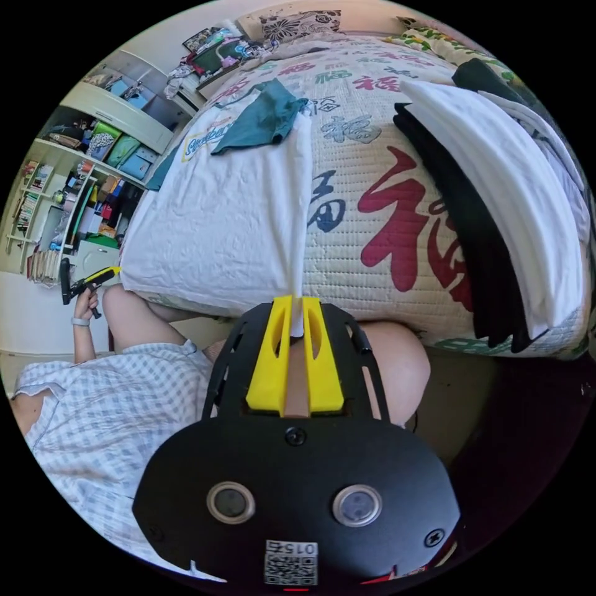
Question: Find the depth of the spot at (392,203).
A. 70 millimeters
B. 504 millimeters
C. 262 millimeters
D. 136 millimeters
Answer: D

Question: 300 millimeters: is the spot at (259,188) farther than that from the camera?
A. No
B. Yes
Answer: A

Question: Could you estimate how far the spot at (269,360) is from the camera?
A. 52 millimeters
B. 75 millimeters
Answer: B

